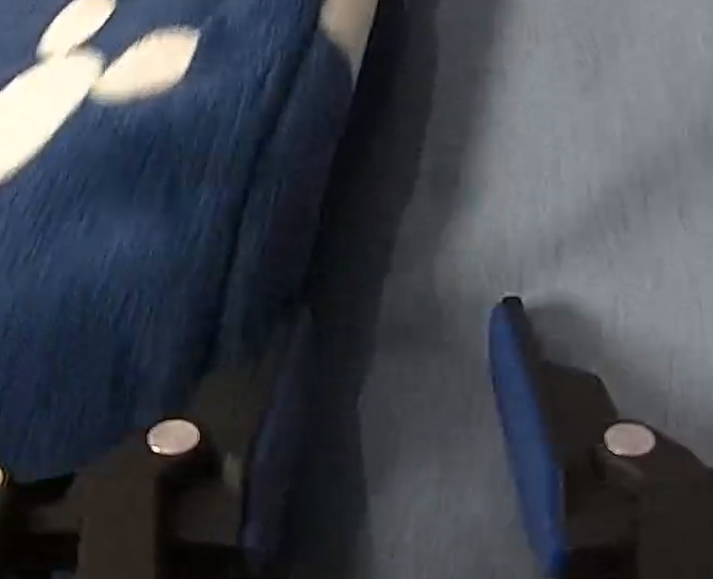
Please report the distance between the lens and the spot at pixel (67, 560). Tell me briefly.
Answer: About 76 millimeters from the camera.
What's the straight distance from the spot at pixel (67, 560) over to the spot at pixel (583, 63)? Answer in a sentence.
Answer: My estimate is 134 millimeters.
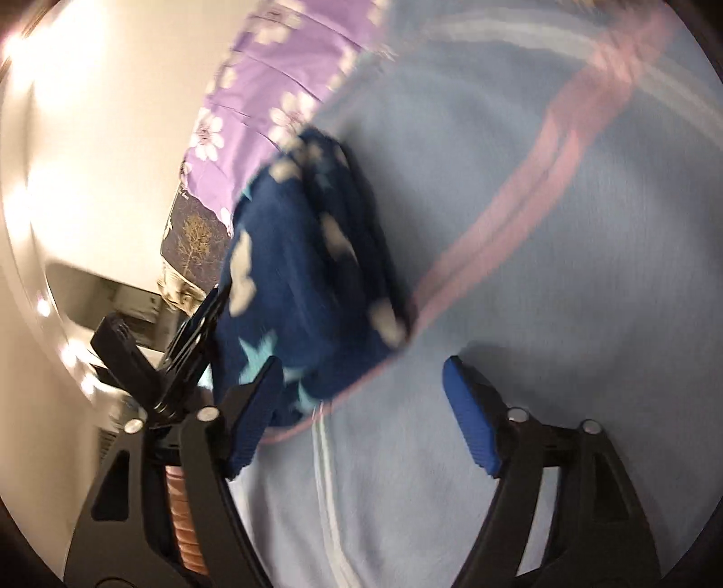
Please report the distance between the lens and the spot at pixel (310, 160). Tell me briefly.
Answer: About 224 millimeters from the camera.
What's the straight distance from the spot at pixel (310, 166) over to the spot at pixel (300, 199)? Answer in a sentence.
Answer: My estimate is 62 millimeters.
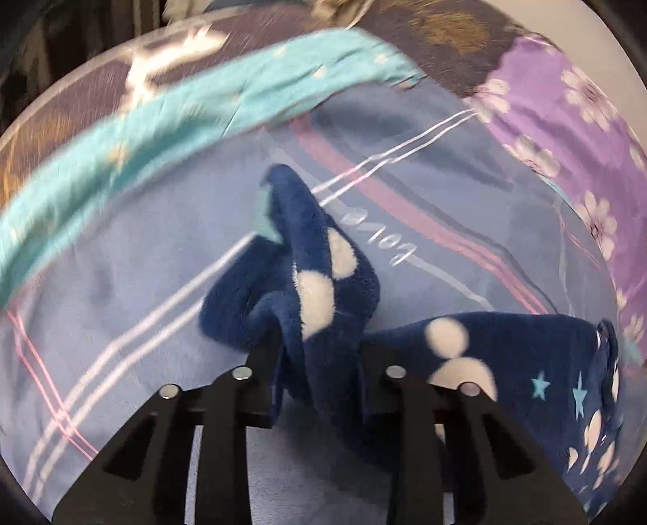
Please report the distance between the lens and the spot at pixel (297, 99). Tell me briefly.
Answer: About 251 millimeters from the camera.
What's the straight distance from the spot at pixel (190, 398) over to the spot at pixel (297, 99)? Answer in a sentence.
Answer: My estimate is 305 millimeters.
